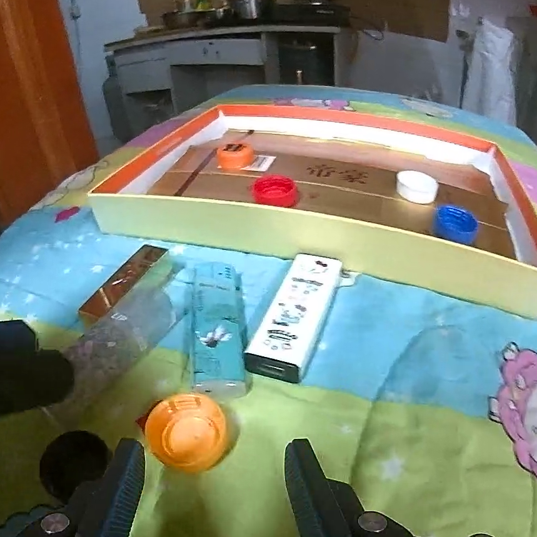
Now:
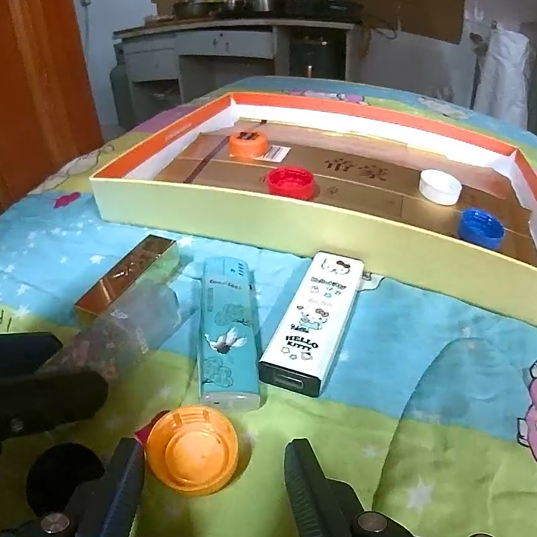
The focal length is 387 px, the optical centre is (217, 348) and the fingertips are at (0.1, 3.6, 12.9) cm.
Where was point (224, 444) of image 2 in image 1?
[214, 427]
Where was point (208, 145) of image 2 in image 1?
[197, 158]
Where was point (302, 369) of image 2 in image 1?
[282, 358]
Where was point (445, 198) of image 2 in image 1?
[421, 197]
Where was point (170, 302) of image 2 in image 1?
[165, 304]
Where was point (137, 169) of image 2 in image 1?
[132, 184]
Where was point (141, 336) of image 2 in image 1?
[139, 335]
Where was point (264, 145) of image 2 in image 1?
[250, 156]
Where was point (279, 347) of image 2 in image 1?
[261, 339]
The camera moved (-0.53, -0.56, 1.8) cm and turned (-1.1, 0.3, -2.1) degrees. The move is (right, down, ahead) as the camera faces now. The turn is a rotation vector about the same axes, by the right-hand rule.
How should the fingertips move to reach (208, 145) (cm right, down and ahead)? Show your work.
Match in image 1: (197, 158)
Lens distortion: too large to triangulate
Depth ≈ 28.8 cm
Right of the camera ≈ -0.7 cm
Down from the camera ≈ -16.7 cm
From the fingertips = (right, down, depth) − fingertips = (-0.7, -16.7, 28.8) − (0.1, 3.6, 12.9) = (-0.8, -20.3, 15.9) cm
Between the fingers? no
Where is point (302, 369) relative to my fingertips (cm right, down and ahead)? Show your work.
Match in image 1: (282, 358)
Lens distortion: small
Without the rotation = (282, 358) rotated by (1.1, -0.3, 2.1) degrees = (280, 353)
Shift in x = 280 − 302 = -22 px
Pixels from centre = 280 − 217 = 63 px
Depth = (focal length × move right − pixels from centre × move ahead) / shift = (387 × (-0.53) − 63 × 1.8) / (-22) = (-205.11 − 113.4) / (-22) = -318.51 / (-22) = 14.5 cm
Right of the camera = (x − centre x) × depth / focal length = (302 − 217) × 14.5 / 387 = 3.2 cm
Down from the camera = (y − centre y) × depth / focal length = (369 − 348) × 14.5 / 387 = 0.8 cm
From the fingertips = (right, down, depth) − fingertips = (3.2, 0.8, 14.5) − (0.1, 3.6, 12.9) = (3.1, -2.8, 1.6) cm
Between the fingers? no
